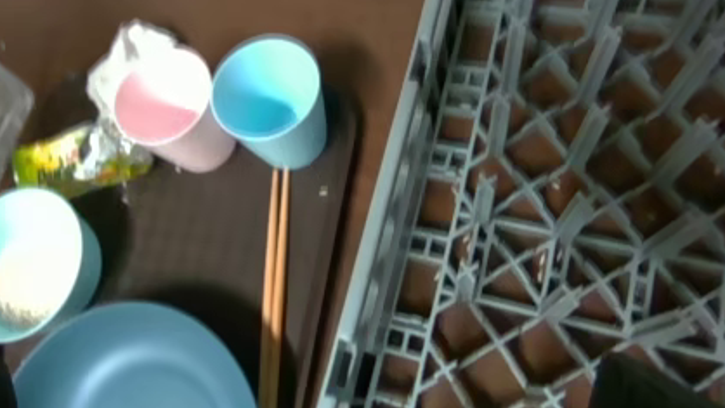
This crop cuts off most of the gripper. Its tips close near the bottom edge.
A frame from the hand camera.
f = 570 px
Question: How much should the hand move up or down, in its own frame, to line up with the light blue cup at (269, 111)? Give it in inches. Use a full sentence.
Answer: For the arm to point straight at the light blue cup at (269, 111), its up/down shift in the gripper's frame is 2.0 inches down.

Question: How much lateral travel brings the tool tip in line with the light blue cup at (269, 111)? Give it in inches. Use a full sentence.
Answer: The horizontal offset in the image from the tool tip to the light blue cup at (269, 111) is 1.2 inches to the left.

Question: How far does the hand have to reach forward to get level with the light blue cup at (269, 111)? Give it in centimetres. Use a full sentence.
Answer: The approach-axis offset between the TCP and the light blue cup at (269, 111) is 35.1 centimetres.

